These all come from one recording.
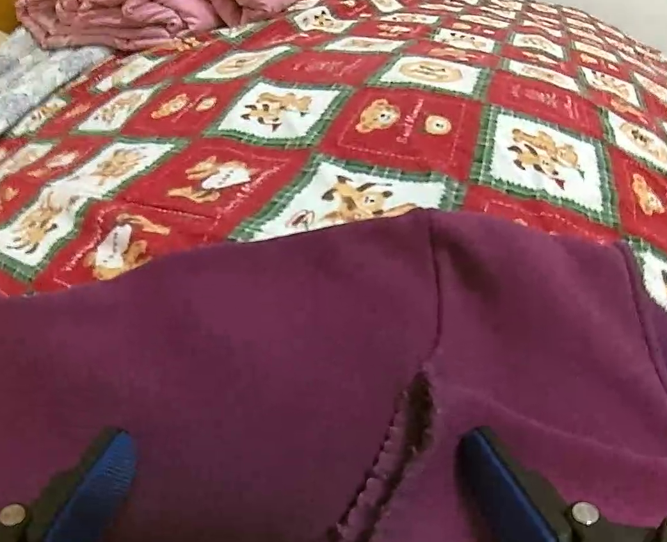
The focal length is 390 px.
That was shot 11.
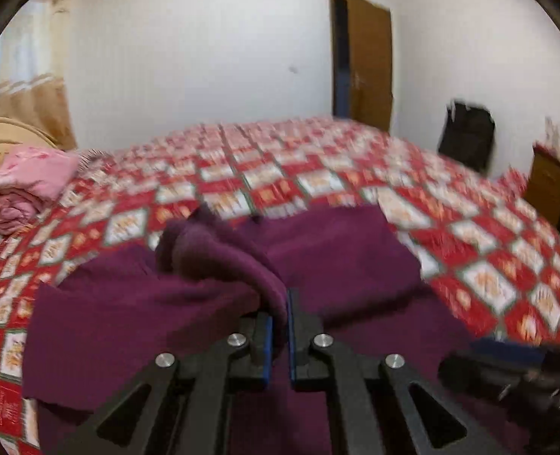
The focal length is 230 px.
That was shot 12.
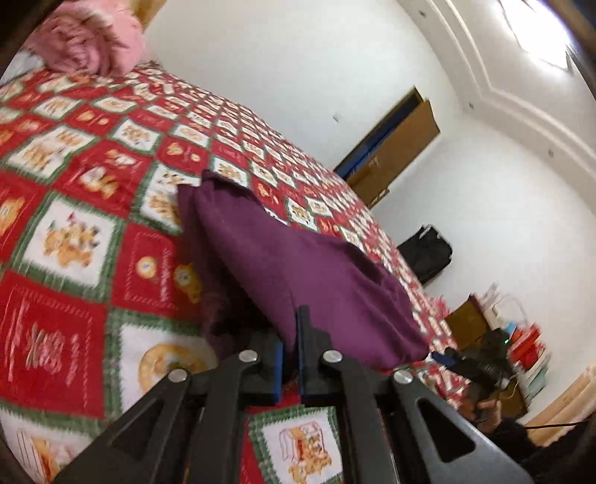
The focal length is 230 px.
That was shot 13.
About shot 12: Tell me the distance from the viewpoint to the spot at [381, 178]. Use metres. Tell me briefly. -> About 0.472 metres.
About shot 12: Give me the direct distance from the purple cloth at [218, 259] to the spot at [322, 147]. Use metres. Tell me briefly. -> Around 0.645 metres, point to point.
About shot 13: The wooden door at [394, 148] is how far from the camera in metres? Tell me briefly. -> Around 2.275 metres.
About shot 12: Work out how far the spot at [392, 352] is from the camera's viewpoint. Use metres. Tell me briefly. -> Estimated at 0.156 metres.
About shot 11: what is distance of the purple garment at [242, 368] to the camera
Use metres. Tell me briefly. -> That's 0.120 metres.
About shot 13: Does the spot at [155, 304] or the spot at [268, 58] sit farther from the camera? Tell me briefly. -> The more distant is the spot at [268, 58].
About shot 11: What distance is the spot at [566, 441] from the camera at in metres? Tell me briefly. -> 0.096 metres or so.
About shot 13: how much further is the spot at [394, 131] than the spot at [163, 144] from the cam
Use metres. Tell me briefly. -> Roughly 1.786 metres farther from the camera.
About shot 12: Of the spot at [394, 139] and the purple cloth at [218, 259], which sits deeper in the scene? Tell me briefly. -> The spot at [394, 139] sits farther back.
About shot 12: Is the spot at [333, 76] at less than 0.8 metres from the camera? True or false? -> False
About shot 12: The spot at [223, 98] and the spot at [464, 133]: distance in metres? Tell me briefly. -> That's roughly 2.190 metres.
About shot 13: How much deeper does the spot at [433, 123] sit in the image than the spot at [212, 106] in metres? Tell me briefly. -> 1.402 metres behind.
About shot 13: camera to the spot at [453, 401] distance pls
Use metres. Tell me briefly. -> About 0.371 metres.
